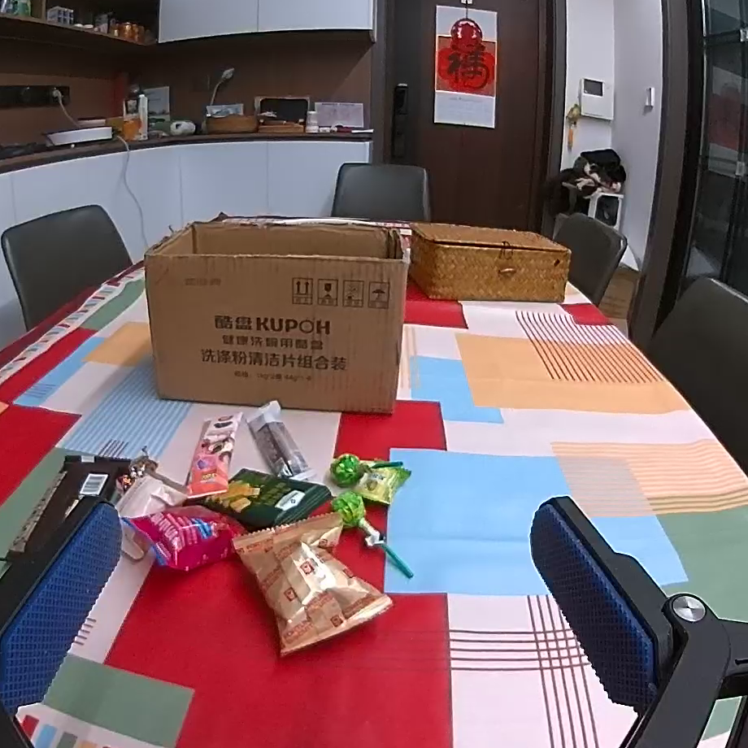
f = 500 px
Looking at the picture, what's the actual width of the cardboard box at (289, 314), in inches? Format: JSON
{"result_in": 9.0}
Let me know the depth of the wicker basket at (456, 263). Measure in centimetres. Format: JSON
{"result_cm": 76.0}
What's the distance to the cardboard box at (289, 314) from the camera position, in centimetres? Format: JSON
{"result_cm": 43.1}
